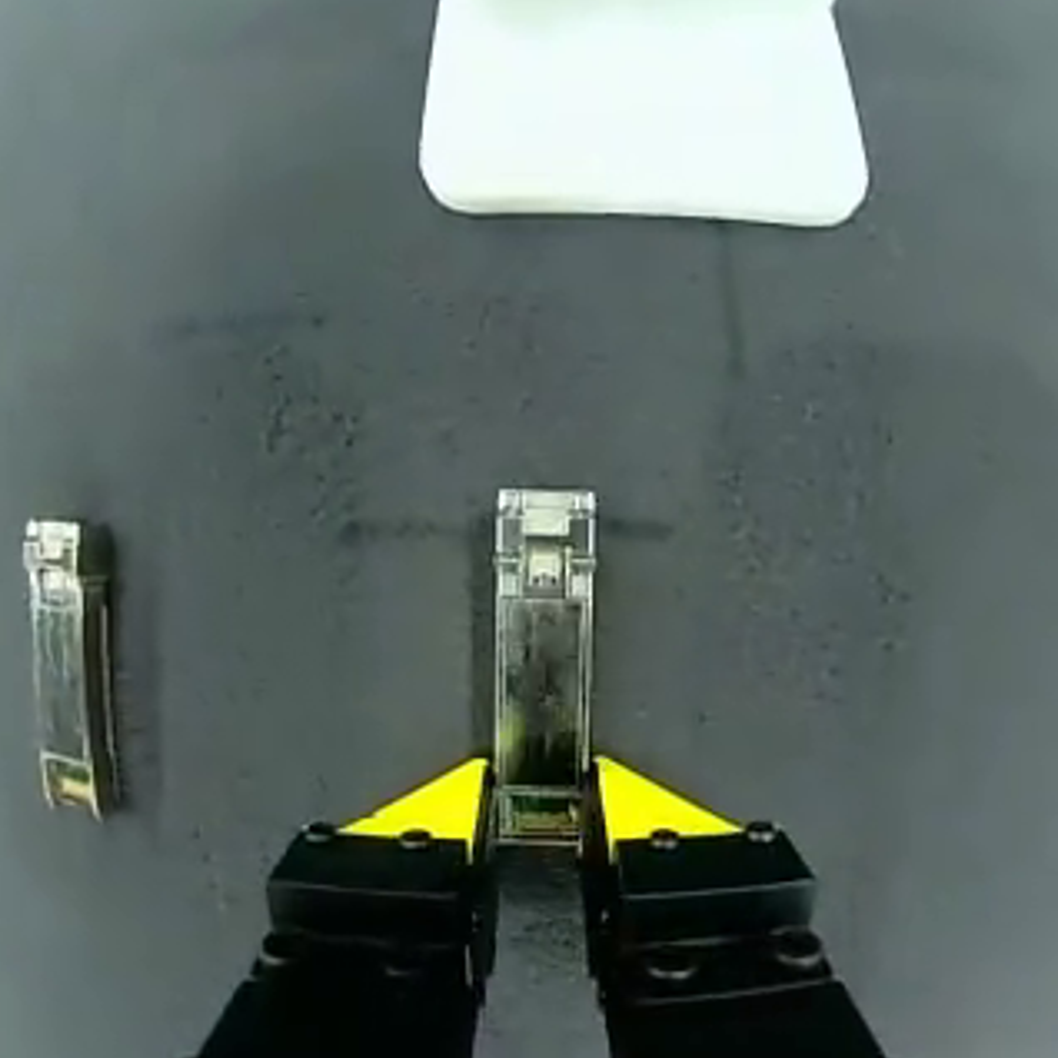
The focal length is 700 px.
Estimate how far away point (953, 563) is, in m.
0.107
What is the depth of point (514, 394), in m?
0.112
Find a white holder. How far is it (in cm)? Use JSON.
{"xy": [647, 98], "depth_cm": 11.1}
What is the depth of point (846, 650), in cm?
10.7
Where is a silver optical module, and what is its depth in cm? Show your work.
Location: (543, 623)
Endpoints: (494, 667), (593, 667)
Apparent size = 593 − 494 = 99 px
Real size ≈ 1.5 cm
Distance from the camera = focal length × real size ÷ apparent size = 700 × 1.5 ÷ 99 = 10.6 cm
